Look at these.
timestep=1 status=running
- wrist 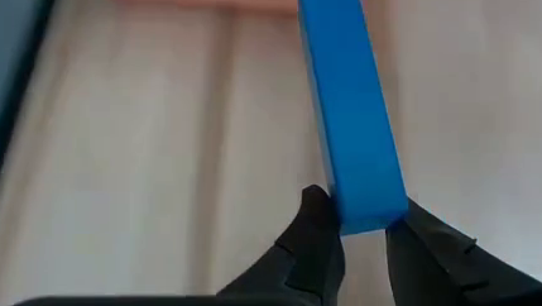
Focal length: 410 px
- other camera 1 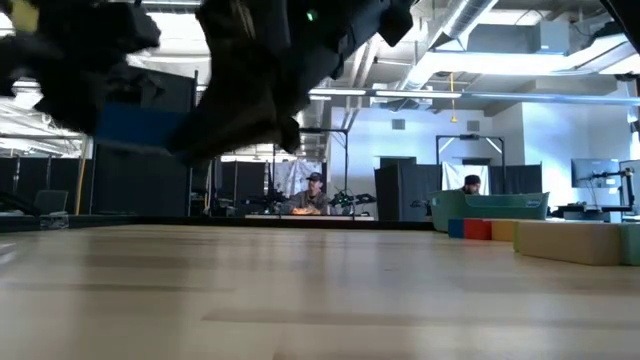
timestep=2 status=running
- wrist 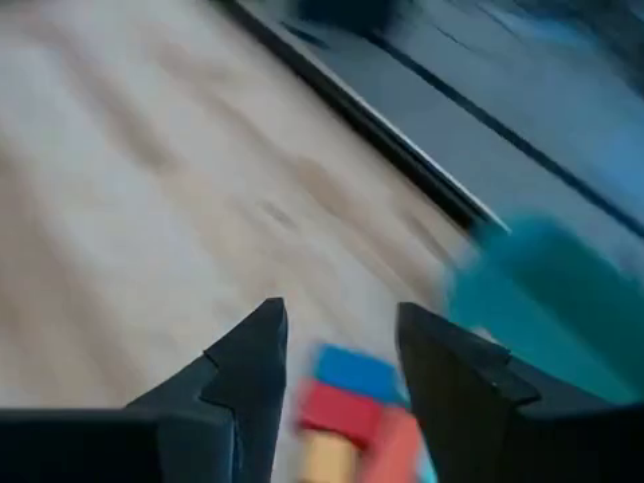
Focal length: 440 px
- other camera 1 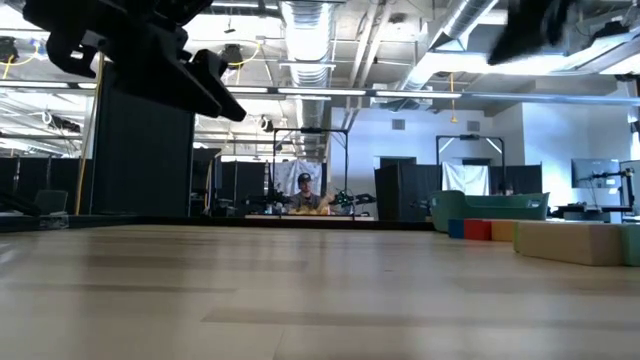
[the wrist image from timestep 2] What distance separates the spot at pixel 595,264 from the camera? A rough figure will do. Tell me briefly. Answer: Somewhere near 36 centimeters.
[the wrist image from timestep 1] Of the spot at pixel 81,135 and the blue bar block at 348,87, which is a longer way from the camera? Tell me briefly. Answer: The spot at pixel 81,135, I'd say.
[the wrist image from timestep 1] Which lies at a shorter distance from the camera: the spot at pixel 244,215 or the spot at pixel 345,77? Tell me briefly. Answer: Looks like the spot at pixel 345,77.
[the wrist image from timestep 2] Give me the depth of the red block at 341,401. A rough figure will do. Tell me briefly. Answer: Around 30 centimeters.
